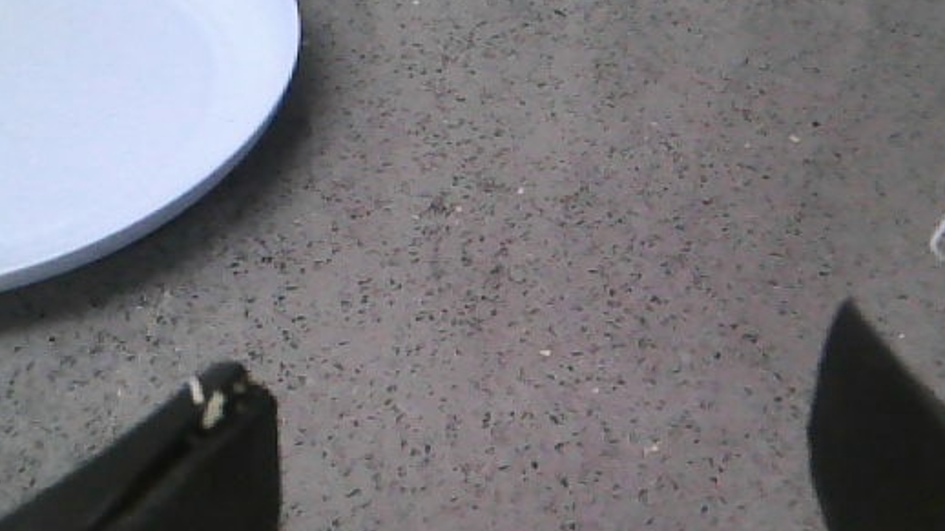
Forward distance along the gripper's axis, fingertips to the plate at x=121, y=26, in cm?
28.1 centimeters
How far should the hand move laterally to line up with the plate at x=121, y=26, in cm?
17.4 centimeters to the left
